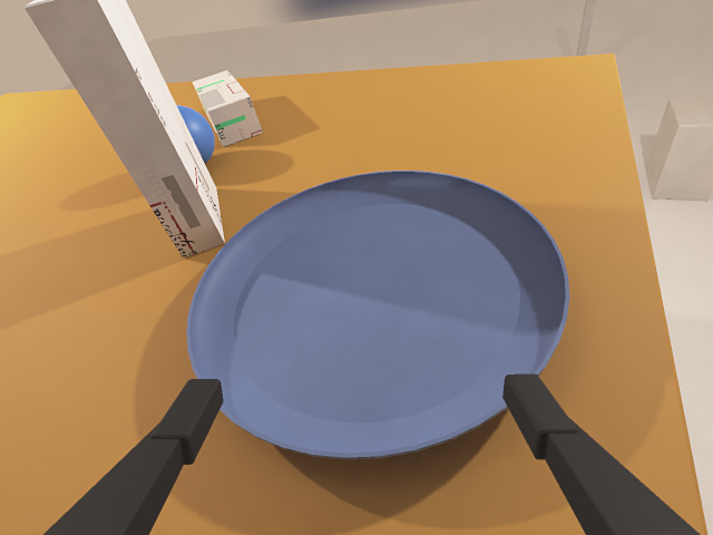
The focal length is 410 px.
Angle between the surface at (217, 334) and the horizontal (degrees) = 23°
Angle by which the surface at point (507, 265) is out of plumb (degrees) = 88°
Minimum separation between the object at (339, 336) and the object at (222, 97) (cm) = 16 cm
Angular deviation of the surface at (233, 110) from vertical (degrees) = 0°
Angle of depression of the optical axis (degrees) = 43°
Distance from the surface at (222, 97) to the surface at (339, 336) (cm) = 31 cm
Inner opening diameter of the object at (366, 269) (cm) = 19 cm
